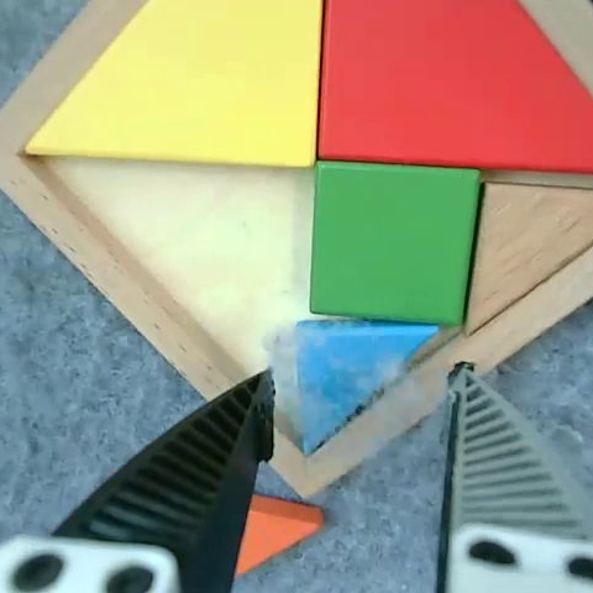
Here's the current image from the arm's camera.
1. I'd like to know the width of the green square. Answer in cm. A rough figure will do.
Around 4 centimetres, I'd say.
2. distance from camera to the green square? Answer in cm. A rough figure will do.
Its depth is about 12 centimetres.
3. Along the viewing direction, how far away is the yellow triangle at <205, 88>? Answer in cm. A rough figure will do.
12 centimetres.
